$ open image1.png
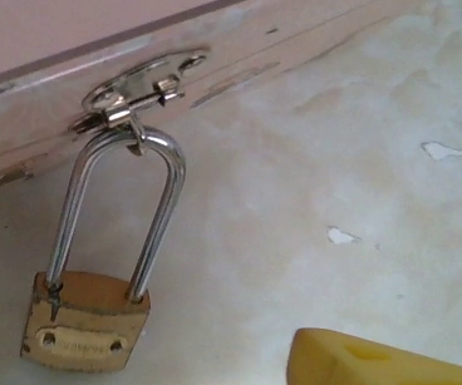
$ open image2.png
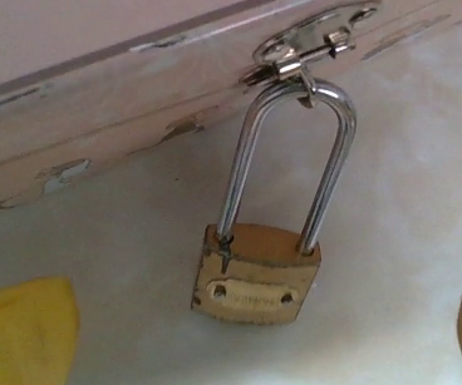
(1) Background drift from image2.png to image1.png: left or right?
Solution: Left.
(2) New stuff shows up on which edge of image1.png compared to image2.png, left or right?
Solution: Right.
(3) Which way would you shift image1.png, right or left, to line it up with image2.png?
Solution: Right.
